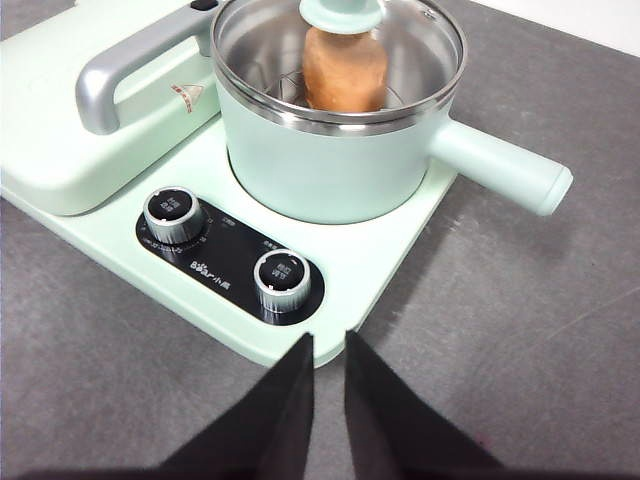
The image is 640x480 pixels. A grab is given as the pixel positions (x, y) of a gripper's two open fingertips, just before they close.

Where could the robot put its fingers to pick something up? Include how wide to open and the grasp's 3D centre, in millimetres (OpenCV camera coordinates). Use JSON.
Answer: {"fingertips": [[162, 183], [197, 262]], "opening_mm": 72, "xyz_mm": [-97, -12, 294]}

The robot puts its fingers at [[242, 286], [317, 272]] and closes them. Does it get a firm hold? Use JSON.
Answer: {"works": true}

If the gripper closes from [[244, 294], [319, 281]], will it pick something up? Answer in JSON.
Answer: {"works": true}

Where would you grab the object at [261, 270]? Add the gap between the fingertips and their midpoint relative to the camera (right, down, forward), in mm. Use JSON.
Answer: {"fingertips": [[236, 286], [327, 283]], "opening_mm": 55, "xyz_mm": [-27, 28, 272]}

